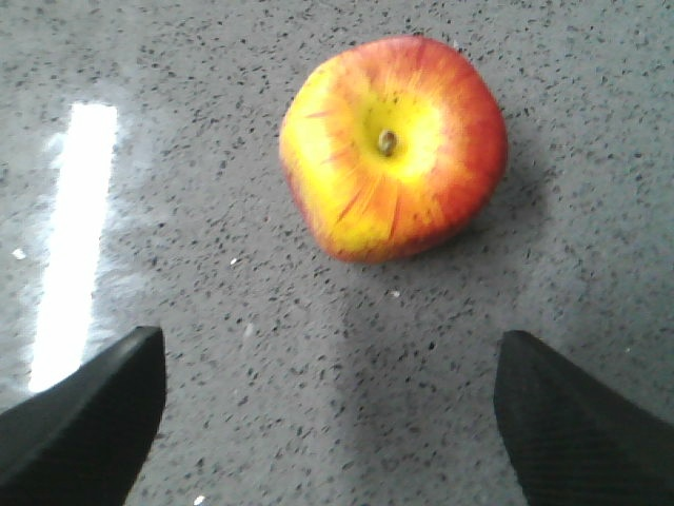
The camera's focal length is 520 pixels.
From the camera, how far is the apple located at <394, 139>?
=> Approx. 14.8 cm
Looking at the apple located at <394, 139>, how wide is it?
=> Approx. 6.5 cm
